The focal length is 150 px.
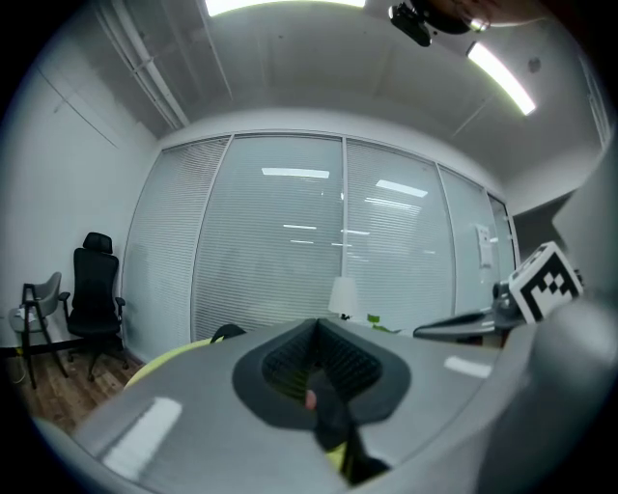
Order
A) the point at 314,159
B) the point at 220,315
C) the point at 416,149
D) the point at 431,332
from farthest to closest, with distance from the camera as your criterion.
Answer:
1. the point at 416,149
2. the point at 314,159
3. the point at 220,315
4. the point at 431,332

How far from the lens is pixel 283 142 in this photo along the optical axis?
1.194 metres

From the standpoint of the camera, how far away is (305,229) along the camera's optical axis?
1.029 meters

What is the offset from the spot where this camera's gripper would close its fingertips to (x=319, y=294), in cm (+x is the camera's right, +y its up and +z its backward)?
(4.7, -26.9, -83.2)

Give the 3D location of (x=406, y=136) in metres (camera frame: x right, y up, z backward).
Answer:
(1.151, 1.337, -1.324)

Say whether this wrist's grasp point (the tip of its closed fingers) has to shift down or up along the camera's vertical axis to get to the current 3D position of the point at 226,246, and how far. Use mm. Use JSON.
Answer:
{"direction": "up", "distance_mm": 54}

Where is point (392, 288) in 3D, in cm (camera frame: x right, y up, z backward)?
(60.3, -31.4, -97.3)

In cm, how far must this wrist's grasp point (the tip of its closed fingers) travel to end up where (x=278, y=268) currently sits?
88.9

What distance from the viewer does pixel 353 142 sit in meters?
1.238

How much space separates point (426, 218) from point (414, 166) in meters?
0.613

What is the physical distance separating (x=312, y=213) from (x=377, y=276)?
65.7cm

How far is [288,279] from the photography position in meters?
0.953

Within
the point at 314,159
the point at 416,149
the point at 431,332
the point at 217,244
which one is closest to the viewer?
the point at 431,332

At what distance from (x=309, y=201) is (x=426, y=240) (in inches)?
41.49

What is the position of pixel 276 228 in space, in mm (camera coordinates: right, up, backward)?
(-244, 132, -1019)

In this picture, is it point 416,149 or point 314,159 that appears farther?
point 416,149

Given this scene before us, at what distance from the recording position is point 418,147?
4.278ft

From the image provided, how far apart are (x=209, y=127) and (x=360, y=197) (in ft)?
6.202

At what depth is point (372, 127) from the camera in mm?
1300

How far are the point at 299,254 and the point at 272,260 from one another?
7.52 inches

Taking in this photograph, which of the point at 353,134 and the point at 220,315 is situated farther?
the point at 353,134

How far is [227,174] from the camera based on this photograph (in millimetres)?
1094

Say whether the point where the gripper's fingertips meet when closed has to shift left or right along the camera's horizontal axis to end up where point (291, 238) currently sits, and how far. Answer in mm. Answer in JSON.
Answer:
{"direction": "left", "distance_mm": 146}

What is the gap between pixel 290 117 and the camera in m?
1.265

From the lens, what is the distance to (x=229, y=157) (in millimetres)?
1133

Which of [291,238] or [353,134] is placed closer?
[291,238]

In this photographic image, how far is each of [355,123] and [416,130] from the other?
94.1 cm
